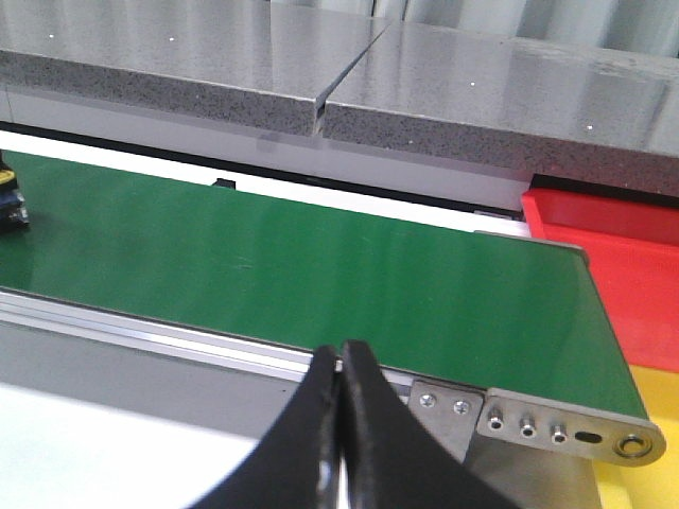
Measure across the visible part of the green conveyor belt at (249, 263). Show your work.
True size ≈ 34.7 cm
Opposite edges: (32, 221), (612, 334)
Apparent size = √((612 - 32)² + (334 - 221)²) = 591 px
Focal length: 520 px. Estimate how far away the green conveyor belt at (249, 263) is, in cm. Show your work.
Distance = focal length × true size / apparent size = 520 × 34.7 / 591 = 30.5 cm
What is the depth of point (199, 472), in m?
0.272
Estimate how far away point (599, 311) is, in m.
0.306
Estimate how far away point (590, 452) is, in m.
0.243
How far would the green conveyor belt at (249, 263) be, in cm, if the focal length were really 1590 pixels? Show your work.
Distance = focal length × true size / apparent size = 1590 × 34.7 / 591 = 93.4 cm
